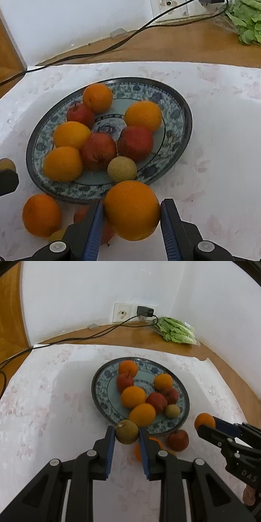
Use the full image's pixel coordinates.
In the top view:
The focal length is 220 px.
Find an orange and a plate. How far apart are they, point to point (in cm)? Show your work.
Orange: at (132, 211), depth ~ 10.9 cm
Plate: at (183, 123), depth ~ 20.4 cm
Offset in the image plane ~ 7.3 cm
Depth offset = 20.4 - 10.9 = 9.5 cm
Total distance = sqrt(offset in the image plane**2 + depth offset**2) = sqrt(7.3**2 + 9.5**2) = 12.0 cm
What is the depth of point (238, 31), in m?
0.344
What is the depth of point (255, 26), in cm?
32.4
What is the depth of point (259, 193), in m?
0.155
